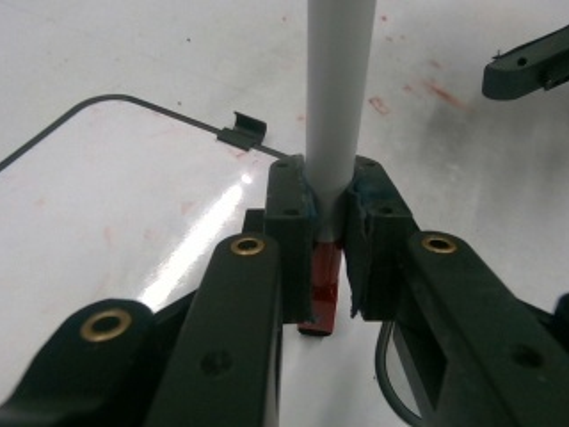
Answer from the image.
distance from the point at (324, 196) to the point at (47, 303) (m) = 0.097
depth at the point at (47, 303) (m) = 0.127
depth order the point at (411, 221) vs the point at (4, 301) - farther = point at (4, 301)
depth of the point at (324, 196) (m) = 0.095
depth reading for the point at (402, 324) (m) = 0.078
